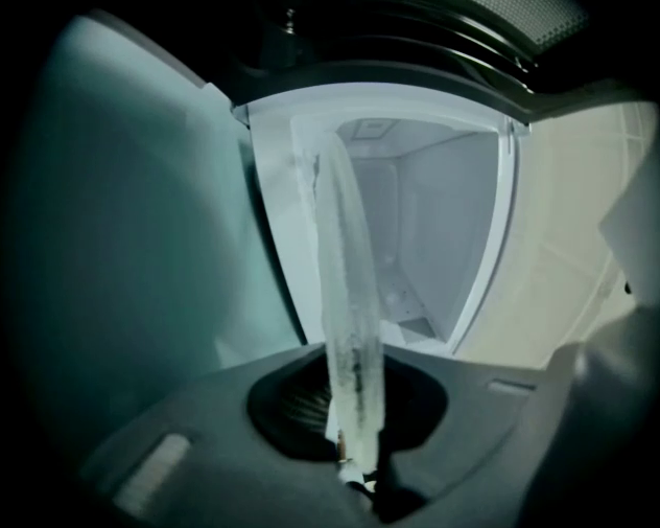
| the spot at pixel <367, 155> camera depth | 10.9 inches. |
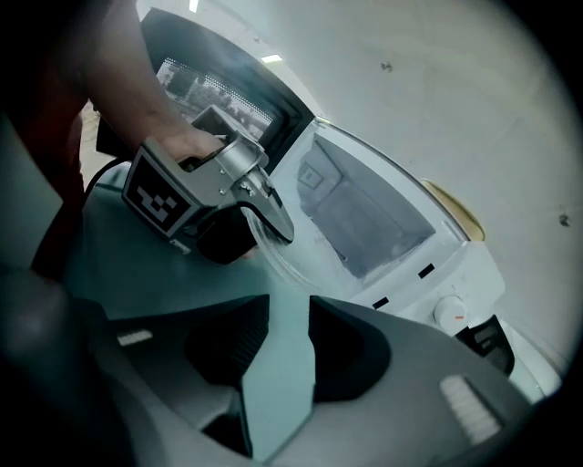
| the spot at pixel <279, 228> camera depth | 6.3 inches. |
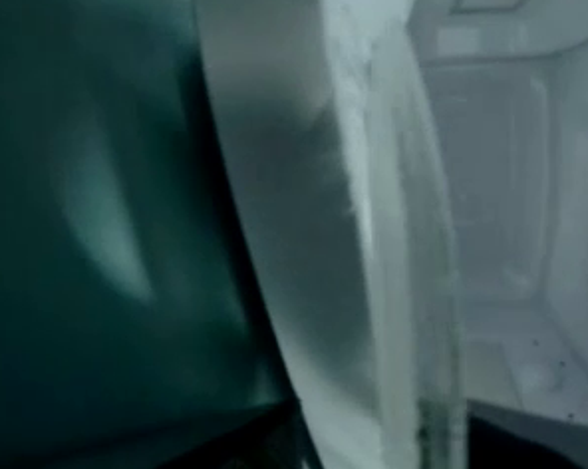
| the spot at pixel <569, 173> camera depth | 8.1 inches. |
